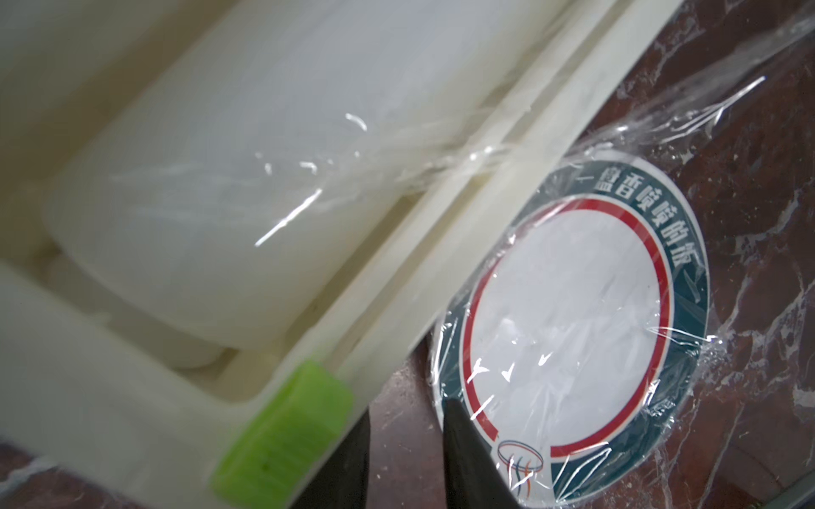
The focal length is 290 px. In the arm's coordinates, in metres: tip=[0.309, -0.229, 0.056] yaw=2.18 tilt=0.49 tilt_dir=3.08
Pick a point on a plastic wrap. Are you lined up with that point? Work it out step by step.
Plastic wrap: pixel (581, 333)
Going straight down, the gripper lands at: (383, 368)
Gap right in the picture ≈ 0.117 m
Gap up in the picture ≈ 0.000 m
Picture right, in the arm's axes = (cos(yaw), sin(yaw)) = (cos(2.18), sin(2.18)) = (-0.572, 0.820)
Picture up, in the arm's axes = (-sin(yaw), cos(yaw)) = (-0.820, -0.572)
Move = gap right × picture right + gap up × picture up = 0.117 × (-0.572, 0.820) + 0.000 × (-0.820, -0.572) = (-0.067, 0.096) m
Target = tip + move = (0.309, -0.229) + (-0.067, 0.096) = (0.242, -0.133) m
Length of the move = √((-0.067)² + 0.096²) = 0.117 m
Lined up (within 0.02 m)? 0.117 ≥ 0.02, so no
